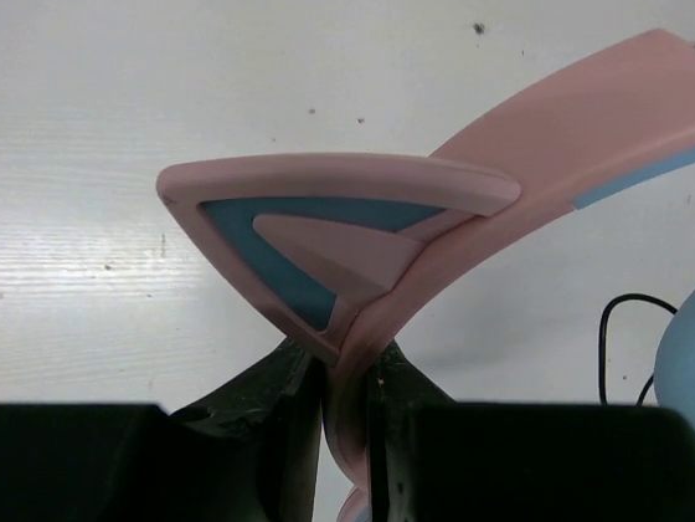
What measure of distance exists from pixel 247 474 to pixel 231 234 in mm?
44

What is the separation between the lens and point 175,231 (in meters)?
0.37

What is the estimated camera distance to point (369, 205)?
0.08 m

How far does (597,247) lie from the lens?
459mm

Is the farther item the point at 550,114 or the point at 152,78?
the point at 152,78

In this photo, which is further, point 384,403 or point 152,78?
point 152,78

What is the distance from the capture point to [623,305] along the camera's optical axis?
0.47 m

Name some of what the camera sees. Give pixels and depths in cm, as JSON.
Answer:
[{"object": "thin pink headband", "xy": [564, 119], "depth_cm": 8.3}, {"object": "cat ear", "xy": [328, 238], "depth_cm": 8.7}]

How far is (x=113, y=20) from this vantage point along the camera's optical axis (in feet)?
1.16

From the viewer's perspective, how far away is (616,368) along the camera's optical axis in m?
0.47

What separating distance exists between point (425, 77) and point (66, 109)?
275mm

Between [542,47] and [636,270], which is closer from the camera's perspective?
[542,47]

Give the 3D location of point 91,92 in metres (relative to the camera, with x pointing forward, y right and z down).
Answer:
(0.351, -0.181, -0.119)

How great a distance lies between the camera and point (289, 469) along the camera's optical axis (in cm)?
7.9

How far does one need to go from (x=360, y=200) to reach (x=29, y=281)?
343mm

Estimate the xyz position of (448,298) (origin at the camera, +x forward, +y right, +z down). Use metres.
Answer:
(0.421, 0.088, 0.033)

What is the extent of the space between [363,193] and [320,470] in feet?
1.19

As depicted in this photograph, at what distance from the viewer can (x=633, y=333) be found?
0.47 meters
